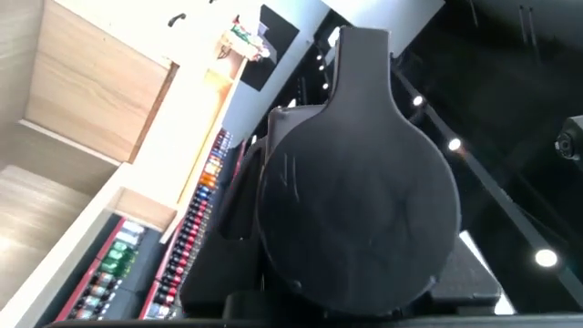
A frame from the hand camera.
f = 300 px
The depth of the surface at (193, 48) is 68.8 cm.
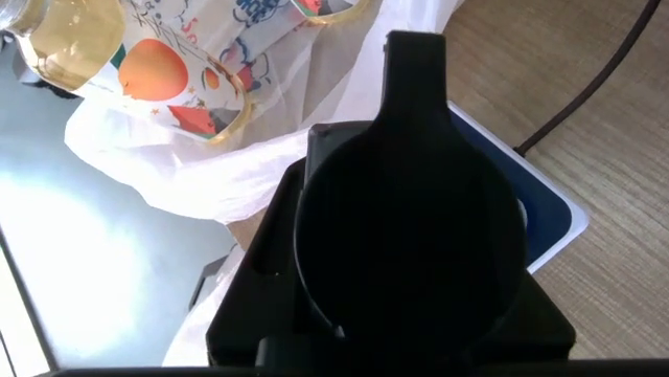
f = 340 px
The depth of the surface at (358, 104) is 25.0 cm.
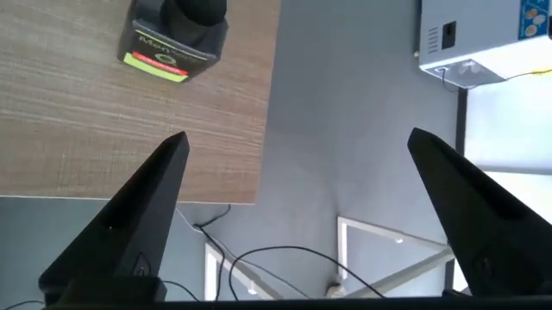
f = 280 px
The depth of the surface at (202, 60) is 21.2 cm.
